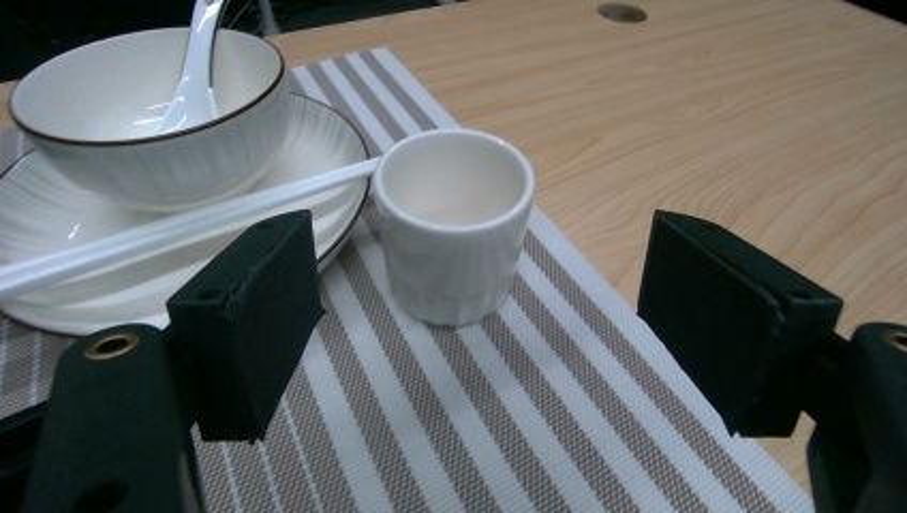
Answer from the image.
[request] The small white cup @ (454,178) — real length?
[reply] around 89 mm
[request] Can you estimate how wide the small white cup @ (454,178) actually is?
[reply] around 56 mm
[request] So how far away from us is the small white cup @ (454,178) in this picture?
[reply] around 221 mm
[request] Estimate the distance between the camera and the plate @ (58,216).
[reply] around 240 mm
